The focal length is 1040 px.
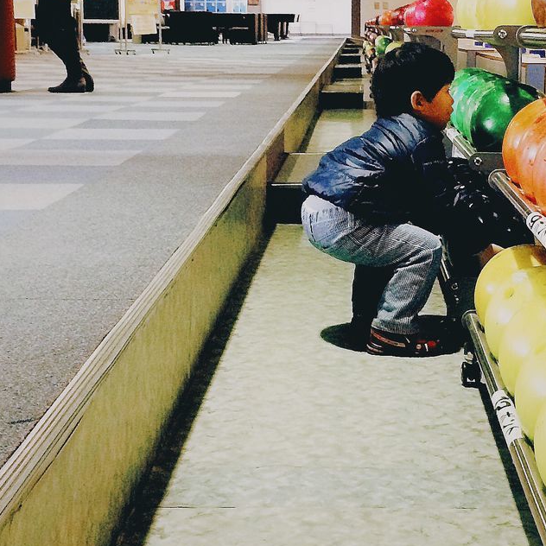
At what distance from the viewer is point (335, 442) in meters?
2.89

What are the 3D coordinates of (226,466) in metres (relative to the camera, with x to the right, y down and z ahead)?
(-0.11, 0.50, 2.76)

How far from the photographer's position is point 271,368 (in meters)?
3.53

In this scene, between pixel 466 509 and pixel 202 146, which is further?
pixel 202 146

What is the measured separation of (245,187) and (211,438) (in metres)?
1.91

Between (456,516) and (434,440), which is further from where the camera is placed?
(434,440)

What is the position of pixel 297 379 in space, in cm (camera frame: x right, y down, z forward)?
(8, 34, 340)

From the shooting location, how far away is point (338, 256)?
3.63 meters

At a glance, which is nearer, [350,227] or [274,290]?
[350,227]

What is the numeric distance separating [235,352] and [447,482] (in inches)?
49.1

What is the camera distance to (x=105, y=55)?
16.9 metres

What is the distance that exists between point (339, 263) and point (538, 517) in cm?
310

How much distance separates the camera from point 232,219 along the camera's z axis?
170 inches

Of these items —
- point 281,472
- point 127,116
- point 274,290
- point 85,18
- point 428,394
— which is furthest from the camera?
point 85,18

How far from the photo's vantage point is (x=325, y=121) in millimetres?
11070

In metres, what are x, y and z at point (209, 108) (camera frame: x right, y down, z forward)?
(-0.44, -1.14, 7.19)

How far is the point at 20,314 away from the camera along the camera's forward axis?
7.89ft

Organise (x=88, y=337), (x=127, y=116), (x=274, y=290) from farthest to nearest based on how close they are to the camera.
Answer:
1. (x=127, y=116)
2. (x=274, y=290)
3. (x=88, y=337)

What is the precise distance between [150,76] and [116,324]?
9091 mm

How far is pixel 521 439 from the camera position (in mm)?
2314

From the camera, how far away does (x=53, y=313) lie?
2404mm

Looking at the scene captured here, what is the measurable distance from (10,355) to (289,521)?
2.48ft

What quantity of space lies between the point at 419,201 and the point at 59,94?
18.0 ft
